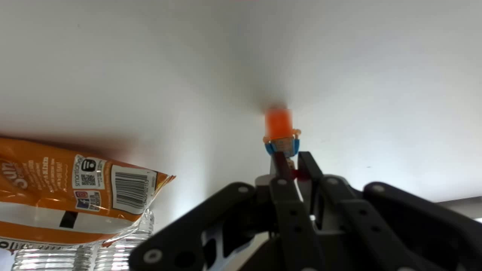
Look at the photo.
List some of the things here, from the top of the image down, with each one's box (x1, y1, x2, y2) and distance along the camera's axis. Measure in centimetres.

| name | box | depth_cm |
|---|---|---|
| orange snack bag | [265, 109, 293, 140] | 17.7 |
| orange snack bag | [0, 138, 175, 250] | 20.6 |

